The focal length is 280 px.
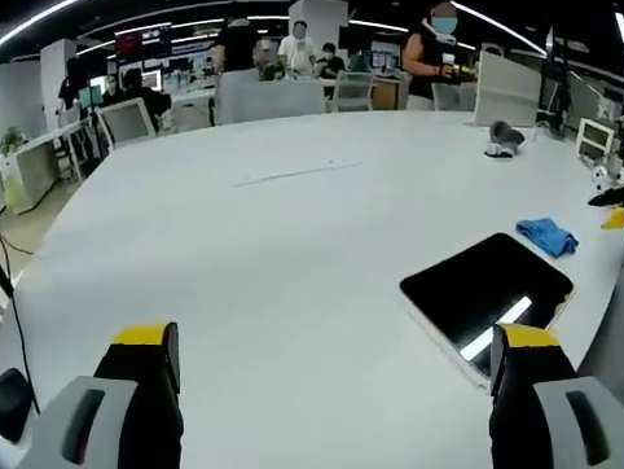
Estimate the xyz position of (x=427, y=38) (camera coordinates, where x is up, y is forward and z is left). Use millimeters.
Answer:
(1268, 1329, -734)

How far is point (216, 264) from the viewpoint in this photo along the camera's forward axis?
36.1 centimetres

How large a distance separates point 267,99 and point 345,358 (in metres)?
1.225

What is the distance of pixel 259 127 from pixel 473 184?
83.7cm

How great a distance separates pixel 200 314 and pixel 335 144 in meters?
0.655

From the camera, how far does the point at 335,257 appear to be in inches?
14.40

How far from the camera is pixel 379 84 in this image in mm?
3757

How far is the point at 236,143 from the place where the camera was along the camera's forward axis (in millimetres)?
878

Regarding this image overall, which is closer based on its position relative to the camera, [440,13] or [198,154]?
[198,154]

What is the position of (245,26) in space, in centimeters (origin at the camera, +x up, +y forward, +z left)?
(174.3, 179.5, 60.7)

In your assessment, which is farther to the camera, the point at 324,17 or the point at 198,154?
the point at 324,17

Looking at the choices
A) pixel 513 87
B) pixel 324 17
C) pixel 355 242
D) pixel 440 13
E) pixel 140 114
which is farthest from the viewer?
pixel 324 17

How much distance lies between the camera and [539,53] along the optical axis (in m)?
3.149

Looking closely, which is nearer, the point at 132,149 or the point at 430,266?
the point at 430,266

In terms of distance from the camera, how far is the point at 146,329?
0.299 ft

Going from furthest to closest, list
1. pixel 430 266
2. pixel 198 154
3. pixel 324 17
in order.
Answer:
pixel 324 17, pixel 198 154, pixel 430 266

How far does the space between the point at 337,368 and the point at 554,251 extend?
0.382m

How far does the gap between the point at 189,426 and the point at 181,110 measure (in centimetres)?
287.6

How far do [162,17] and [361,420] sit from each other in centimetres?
602.5

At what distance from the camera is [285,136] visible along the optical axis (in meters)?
0.903

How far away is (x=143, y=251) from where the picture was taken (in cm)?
39.0

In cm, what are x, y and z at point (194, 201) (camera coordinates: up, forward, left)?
(6.5, 52.7, 24.2)

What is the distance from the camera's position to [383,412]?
0.190 meters
